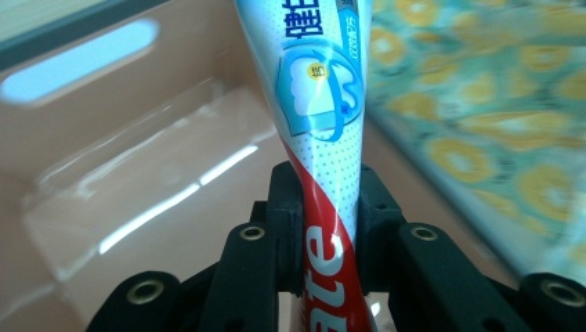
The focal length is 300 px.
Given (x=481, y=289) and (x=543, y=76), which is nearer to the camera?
(x=481, y=289)

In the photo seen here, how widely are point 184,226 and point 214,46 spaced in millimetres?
127

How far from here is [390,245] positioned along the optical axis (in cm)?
7.7

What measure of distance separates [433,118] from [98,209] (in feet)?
0.875

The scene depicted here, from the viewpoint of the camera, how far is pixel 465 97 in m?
0.269

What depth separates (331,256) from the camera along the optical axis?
0.079m

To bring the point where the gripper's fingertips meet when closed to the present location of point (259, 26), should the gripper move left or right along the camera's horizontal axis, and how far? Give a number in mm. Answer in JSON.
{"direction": "left", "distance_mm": 19}

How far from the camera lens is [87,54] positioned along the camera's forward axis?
6.38 inches

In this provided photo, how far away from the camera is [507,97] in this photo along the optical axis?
10.94 inches

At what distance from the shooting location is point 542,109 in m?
0.278

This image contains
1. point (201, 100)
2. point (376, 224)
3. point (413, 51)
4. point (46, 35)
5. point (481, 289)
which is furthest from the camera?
point (413, 51)

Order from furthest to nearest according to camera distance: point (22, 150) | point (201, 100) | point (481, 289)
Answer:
point (201, 100) → point (22, 150) → point (481, 289)

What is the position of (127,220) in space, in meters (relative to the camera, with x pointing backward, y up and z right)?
(-0.202, -0.037, -0.112)

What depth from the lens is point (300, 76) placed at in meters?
0.079

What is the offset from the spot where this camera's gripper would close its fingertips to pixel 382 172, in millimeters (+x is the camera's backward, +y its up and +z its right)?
(-64, 4, 43)

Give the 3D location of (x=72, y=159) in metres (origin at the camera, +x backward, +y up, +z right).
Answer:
(-0.208, 0.005, -0.154)

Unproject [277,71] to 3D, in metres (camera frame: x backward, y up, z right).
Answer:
(-0.081, 0.026, -0.004)

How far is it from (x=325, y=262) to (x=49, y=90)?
17.7cm

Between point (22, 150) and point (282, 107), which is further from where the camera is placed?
point (22, 150)

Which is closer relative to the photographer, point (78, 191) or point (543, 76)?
point (78, 191)

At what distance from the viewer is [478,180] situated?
24.3 cm

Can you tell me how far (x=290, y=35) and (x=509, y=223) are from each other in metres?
0.245

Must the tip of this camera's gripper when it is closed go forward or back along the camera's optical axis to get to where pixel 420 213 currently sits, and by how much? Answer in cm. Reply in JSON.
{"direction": "forward", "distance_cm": 5.6}

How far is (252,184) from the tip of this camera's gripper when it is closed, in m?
0.115

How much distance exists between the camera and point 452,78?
0.275 meters

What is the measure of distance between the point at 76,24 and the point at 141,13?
0.107 ft

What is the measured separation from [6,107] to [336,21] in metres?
0.176
